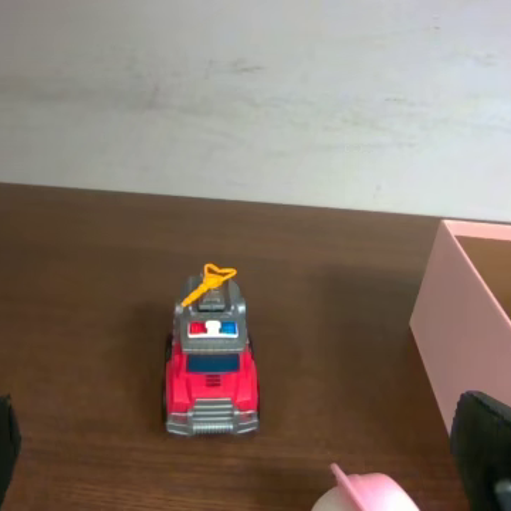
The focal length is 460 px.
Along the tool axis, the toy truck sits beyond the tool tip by one hundred thirty-nine millimetres.
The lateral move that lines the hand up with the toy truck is seventeen millimetres to the left.
